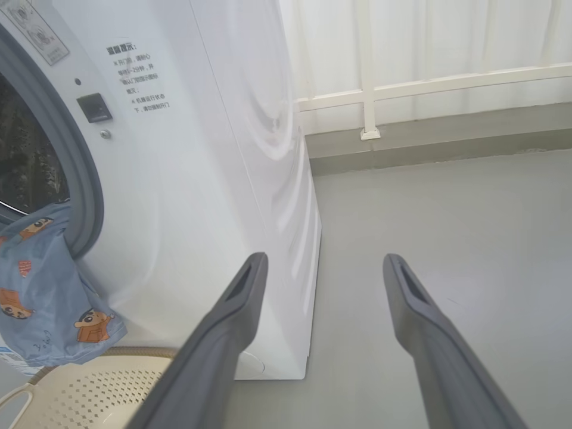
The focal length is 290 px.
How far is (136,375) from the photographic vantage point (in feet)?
1.579

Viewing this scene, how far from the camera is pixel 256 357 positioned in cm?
42.2

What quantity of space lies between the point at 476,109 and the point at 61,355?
118.2cm

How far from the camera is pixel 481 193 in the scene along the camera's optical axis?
710 millimetres

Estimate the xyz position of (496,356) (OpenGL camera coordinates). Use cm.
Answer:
(32.8, -22.3, -41.6)

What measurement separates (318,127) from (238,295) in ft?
3.285

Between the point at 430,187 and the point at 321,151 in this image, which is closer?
the point at 430,187

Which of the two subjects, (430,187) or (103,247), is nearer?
(103,247)

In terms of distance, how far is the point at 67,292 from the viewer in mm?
355

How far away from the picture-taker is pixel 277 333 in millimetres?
375

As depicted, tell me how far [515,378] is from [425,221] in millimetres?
379

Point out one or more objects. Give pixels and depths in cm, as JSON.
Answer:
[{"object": "low kerb", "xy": [471, 131], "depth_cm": 84.3}, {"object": "white railing", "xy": [471, 77], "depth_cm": 78.8}, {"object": "clothes", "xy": [43, 297], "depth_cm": 34.7}]

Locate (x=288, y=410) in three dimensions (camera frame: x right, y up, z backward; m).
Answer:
(0.003, -0.308, -0.452)

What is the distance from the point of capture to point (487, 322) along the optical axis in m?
0.460

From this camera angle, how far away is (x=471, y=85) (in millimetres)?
799

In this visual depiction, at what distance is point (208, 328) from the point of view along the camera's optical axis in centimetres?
6.9

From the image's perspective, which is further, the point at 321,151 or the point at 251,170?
the point at 321,151

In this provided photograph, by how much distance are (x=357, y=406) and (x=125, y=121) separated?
18.58 inches
